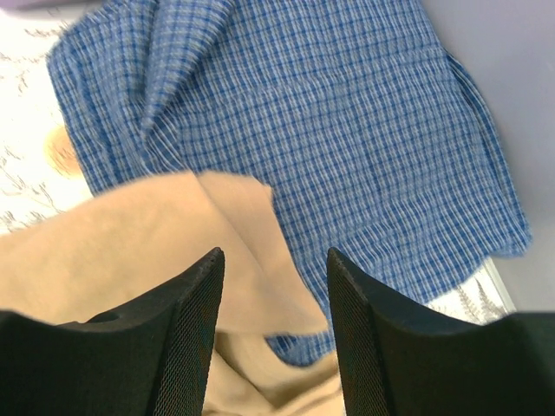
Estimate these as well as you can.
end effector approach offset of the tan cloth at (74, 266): 32 mm.
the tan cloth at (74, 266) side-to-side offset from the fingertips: Left by 131 mm.
